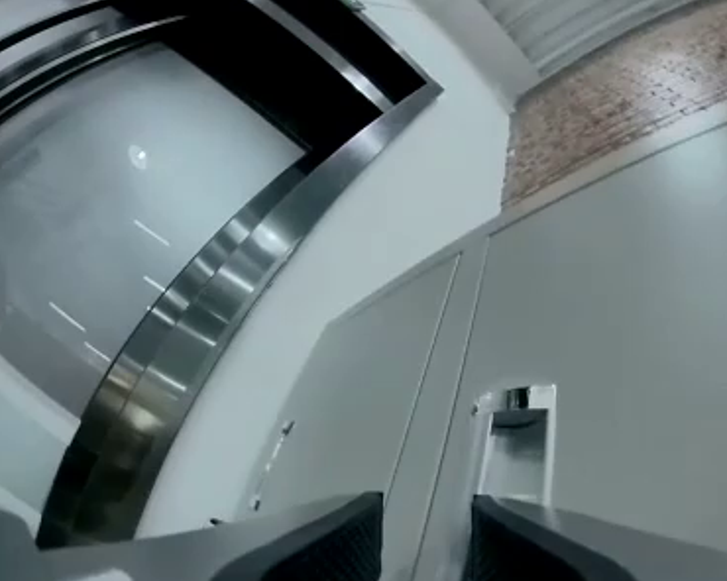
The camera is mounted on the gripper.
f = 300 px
(1) what is distance of the spot at pixel (574, 344) to the camera
Solution: Depth: 10.0 centimetres.
(2) Estimate depth: the spot at pixel (454, 175).
Solution: The depth is 109.9 centimetres.
(3) In three-dimensional space, how far apart are the spot at pixel (619, 191) and the spot at pixel (669, 360)?
Solution: 12.1 centimetres or so.
(4) How far into the scene is the spot at pixel (195, 313), counting from the camera?
Solution: Roughly 41.8 centimetres from the viewpoint.
